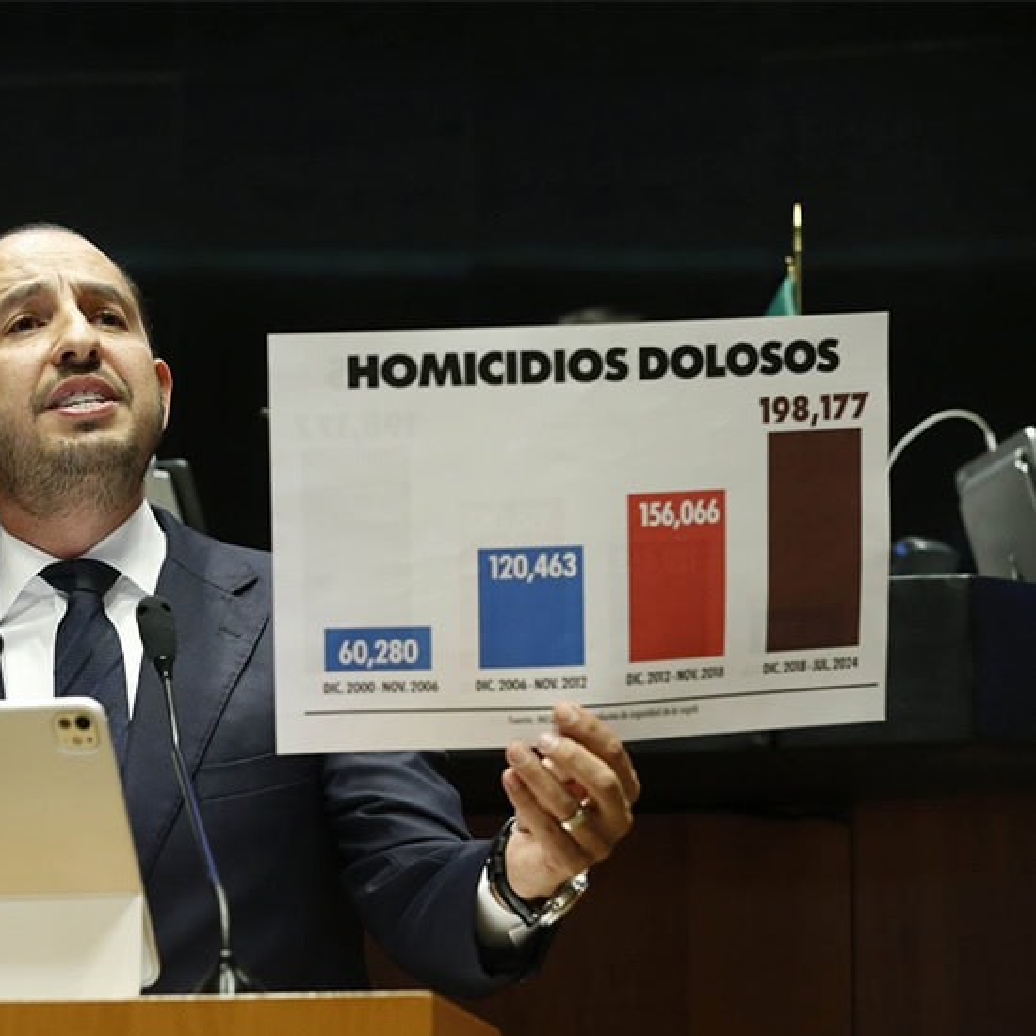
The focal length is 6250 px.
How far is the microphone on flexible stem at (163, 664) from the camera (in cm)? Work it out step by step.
Edges: (148, 596), (233, 993)
Physical size ≈ 28.3 cm
Apparent size = √((233 − 148)² + (993 − 596)²) = 406 px
Distance from the camera = focal length × physical size / apparent size = 6250 × 28.3 / 406 = 435.7 cm
